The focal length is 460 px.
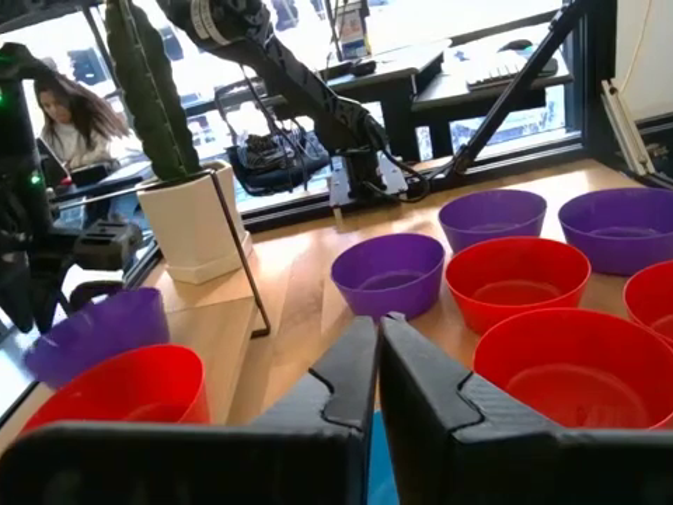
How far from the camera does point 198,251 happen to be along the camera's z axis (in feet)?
2.007

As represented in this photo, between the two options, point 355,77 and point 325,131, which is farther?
point 355,77

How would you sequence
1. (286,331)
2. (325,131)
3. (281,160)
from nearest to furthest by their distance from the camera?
1. (286,331)
2. (325,131)
3. (281,160)

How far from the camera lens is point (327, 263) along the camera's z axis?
602 millimetres

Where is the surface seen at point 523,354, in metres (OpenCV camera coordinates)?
(0.138, 0.075, 0.335)

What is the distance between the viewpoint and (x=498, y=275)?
45.6 cm

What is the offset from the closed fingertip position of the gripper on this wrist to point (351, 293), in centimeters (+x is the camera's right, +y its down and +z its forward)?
(0.5, 2.0, 33.0)

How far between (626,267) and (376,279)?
0.805ft

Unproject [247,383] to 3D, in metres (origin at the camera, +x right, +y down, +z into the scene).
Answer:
(-0.082, 0.121, 0.417)

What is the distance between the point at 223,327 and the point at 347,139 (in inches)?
13.82

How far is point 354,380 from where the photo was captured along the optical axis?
70 millimetres

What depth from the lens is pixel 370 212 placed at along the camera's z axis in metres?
0.723

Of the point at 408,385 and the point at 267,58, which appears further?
the point at 267,58

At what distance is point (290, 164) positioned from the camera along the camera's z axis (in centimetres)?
276.1

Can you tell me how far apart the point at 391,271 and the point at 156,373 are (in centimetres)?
28.2

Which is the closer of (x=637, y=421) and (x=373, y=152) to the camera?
(x=637, y=421)

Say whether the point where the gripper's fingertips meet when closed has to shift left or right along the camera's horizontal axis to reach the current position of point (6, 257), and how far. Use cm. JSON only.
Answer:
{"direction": "left", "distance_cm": 24.1}

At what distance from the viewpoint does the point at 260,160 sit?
2.880 m

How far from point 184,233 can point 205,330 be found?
0.210 meters

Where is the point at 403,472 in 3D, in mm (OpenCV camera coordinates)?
(12, 39, 80)

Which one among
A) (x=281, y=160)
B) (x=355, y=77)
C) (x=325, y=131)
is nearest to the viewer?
(x=325, y=131)

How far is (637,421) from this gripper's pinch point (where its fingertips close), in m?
0.264

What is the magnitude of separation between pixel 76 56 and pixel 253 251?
9.914 ft

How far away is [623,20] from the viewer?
0.637 metres

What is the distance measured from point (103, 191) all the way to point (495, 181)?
1739 millimetres

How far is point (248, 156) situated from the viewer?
291.4cm

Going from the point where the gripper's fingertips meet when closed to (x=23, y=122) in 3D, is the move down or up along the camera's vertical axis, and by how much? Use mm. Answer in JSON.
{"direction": "up", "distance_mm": 111}
